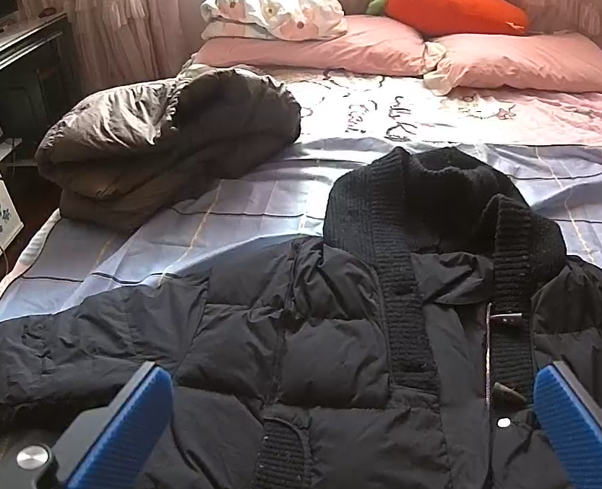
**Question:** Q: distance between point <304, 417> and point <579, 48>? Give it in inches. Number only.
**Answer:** 60.1

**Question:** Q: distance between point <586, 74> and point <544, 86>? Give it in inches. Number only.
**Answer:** 7.7

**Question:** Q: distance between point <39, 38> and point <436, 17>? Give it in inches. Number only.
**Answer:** 61.3

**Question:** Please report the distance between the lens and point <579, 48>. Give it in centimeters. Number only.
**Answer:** 123.3

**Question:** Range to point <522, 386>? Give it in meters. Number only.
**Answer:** 0.451

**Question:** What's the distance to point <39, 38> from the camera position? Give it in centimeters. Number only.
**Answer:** 146.3

